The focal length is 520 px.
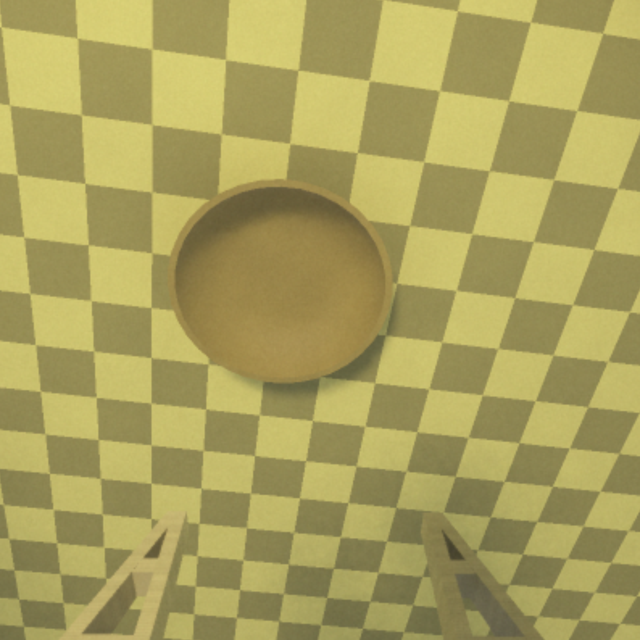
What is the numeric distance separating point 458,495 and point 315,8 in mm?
267

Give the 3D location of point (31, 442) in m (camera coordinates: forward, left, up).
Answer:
(0.292, 0.160, -0.068)

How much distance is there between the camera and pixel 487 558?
1.117 feet

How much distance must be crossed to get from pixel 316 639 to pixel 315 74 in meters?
0.366

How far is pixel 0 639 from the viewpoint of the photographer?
377mm

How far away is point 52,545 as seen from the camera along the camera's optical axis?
0.332m

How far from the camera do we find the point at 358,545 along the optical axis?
334mm

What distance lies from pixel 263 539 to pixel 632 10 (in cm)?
32.7

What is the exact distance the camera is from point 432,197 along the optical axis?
0.227m

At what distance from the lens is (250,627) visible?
0.373 metres

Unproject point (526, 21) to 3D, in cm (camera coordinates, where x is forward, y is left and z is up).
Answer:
(19.4, -8.0, 11.5)

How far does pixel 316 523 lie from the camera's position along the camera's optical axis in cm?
32.4

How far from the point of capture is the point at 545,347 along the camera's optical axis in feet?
0.870

